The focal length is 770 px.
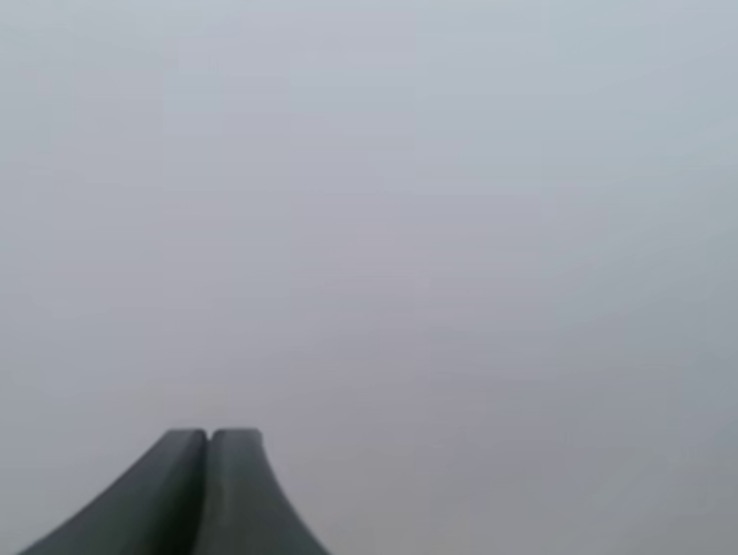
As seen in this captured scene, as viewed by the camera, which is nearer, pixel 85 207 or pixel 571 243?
pixel 85 207

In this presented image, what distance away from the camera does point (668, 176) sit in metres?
0.521

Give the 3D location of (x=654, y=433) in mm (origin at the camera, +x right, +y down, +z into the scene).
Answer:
(200, 110, 554)

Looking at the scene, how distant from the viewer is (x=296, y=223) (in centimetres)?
46.7

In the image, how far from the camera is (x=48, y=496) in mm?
461

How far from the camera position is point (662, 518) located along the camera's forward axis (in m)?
0.568

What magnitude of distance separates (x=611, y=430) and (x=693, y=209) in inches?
6.29

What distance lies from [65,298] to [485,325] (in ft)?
0.867

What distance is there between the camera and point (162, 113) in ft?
1.429

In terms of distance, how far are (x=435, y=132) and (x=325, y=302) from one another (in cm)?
12.5

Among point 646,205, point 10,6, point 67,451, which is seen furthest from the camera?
point 646,205

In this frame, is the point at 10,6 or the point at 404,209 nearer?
the point at 10,6

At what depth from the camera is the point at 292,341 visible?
480mm

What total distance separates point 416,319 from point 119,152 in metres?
0.210

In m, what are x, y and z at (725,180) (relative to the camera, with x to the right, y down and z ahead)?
(0.237, -0.065, 0.532)

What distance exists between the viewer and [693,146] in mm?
522

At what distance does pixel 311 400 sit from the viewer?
1.608 ft

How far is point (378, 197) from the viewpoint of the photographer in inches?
18.76

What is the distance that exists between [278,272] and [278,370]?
6.3cm

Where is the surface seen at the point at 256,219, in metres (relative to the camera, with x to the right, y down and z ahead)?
(-0.068, -0.035, 0.461)

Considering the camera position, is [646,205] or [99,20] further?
[646,205]

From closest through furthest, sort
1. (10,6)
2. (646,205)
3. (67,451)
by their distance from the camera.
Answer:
(10,6) < (67,451) < (646,205)

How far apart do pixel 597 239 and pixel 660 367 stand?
0.105m
